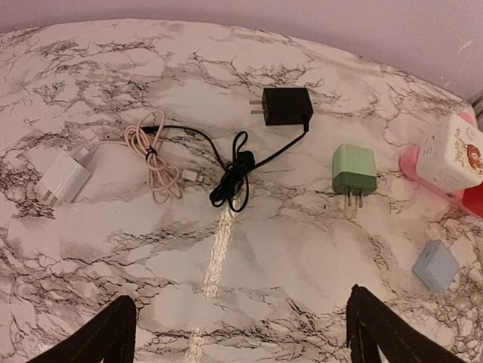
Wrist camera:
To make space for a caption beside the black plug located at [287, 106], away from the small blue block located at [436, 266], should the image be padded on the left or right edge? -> left
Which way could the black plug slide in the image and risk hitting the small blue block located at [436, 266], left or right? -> right
